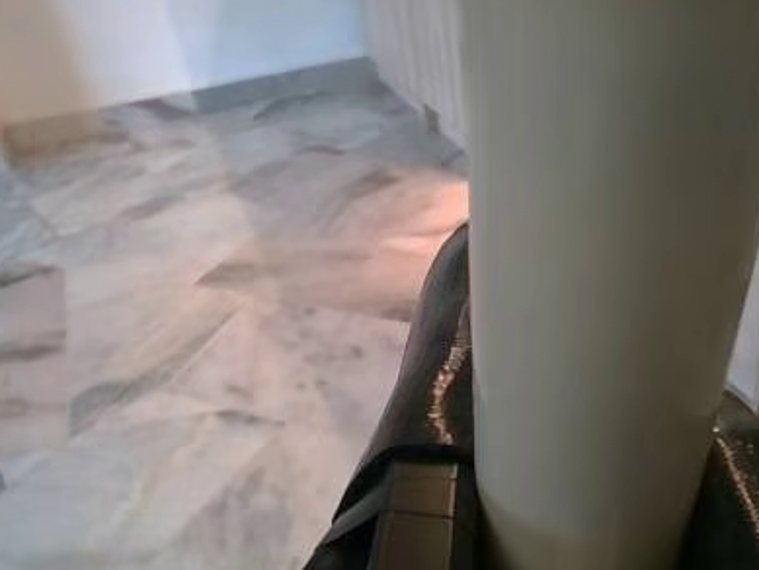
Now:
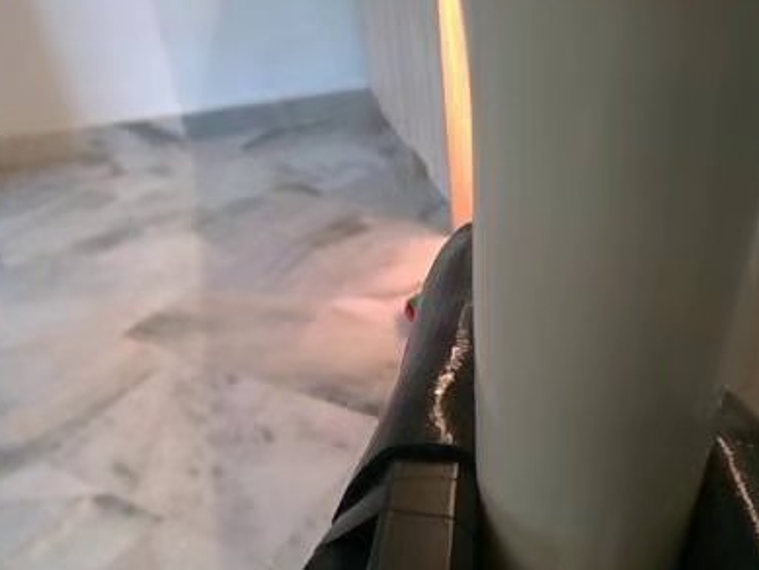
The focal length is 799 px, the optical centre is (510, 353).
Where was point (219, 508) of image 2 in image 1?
[332, 411]
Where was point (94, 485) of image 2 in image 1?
[213, 403]
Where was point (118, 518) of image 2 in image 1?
[244, 426]
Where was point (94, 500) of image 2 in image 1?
[218, 415]
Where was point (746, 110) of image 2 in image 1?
on the gripper
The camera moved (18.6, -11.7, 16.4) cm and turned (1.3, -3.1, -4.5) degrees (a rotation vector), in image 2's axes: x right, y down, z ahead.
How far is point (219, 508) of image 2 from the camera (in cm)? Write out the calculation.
In image 1: (332, 411)
Lens distortion: small
With the camera's turn undone = (332, 411) rotated by (-1.3, 3.1, 4.5) degrees = (372, 416)
Shift in x = 372 − 219 = 153 px
Pixels from centre = 372 − 510 = -138 px
Depth = (focal length × move right − pixels from centre × move ahead) ÷ shift = (799 × 18.6 − (-138) × 16.4) ÷ 153 = (14861.4 − (-2263.2)) ÷ 153 = 17124.6 ÷ 153 = 111.9 cm
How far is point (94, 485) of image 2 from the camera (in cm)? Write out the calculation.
In image 1: (213, 403)
Lens distortion: small
With the camera's turn undone = (213, 403) rotated by (-1.3, 3.1, 4.5) degrees = (257, 399)
Shift in x = 257 − 94 = 163 px
Pixels from centre = 257 − 510 = -253 px
Depth = (focal length × move right − pixels from centre × move ahead) ÷ shift = (799 × 18.6 − (-253) × 16.4) ÷ 163 = (14861.4 − (-4149.2)) ÷ 163 = 19010.6 ÷ 163 = 116.6 cm
